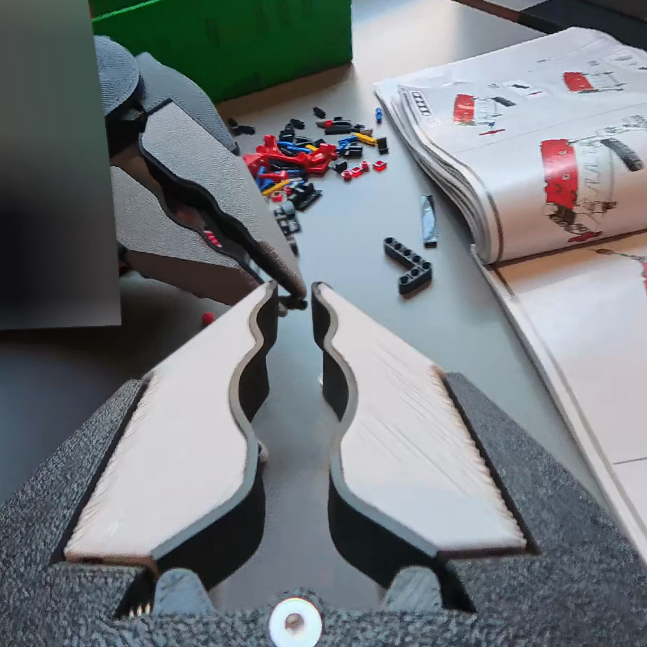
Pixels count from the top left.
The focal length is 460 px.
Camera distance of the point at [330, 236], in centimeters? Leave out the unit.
30.9
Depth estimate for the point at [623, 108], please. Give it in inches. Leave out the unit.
11.1
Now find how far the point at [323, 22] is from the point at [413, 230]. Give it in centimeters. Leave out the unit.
28.5
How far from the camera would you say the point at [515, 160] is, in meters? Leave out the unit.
0.253
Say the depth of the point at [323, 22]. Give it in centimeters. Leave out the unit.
45.1
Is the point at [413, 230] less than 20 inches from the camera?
Yes
